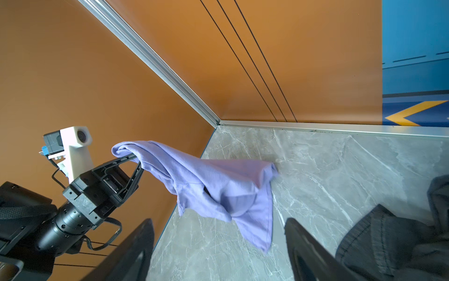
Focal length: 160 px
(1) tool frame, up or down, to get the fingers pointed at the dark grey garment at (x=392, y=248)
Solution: down
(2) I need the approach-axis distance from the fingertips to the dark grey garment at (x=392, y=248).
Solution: about 79 mm
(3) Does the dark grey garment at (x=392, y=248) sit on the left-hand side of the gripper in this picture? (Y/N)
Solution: N
